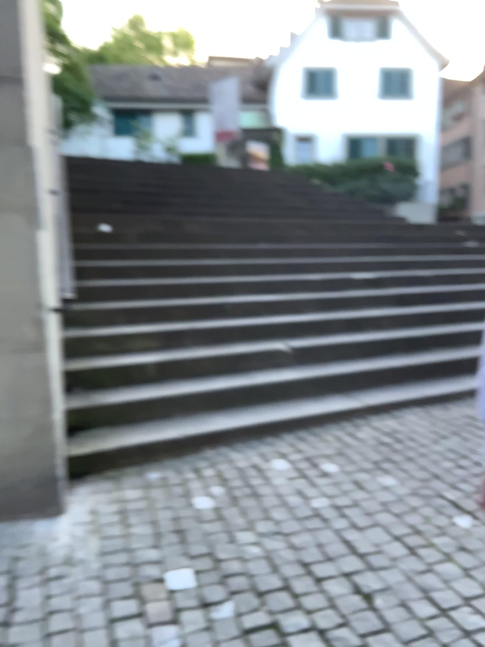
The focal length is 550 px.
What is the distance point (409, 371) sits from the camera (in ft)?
14.4

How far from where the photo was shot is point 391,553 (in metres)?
2.21

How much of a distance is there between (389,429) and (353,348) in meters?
1.13

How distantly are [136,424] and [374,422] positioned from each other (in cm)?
156

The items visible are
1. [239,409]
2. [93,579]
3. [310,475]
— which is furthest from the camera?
[239,409]

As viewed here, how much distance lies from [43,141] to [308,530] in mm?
2044

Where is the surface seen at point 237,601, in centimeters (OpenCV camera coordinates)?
(-1, 100, 192)

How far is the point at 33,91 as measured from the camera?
2322mm

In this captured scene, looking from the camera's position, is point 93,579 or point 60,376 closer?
point 93,579

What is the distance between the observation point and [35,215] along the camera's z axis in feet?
7.70

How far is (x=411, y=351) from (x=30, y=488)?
3.30 m

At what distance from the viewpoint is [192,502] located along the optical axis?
8.52ft

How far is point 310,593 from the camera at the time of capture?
197 cm

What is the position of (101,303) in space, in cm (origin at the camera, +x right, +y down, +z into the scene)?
(-111, -10, 432)

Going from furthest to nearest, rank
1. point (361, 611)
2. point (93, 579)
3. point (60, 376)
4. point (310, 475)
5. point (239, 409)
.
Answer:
point (239, 409)
point (310, 475)
point (60, 376)
point (93, 579)
point (361, 611)

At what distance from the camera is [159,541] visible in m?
2.29

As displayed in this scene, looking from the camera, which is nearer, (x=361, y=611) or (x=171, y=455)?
(x=361, y=611)

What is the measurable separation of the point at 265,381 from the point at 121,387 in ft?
3.34

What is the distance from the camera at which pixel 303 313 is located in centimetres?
492

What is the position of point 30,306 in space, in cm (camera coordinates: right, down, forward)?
(-93, -5, 240)

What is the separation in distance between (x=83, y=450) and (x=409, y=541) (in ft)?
5.64

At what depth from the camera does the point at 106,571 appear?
2092mm
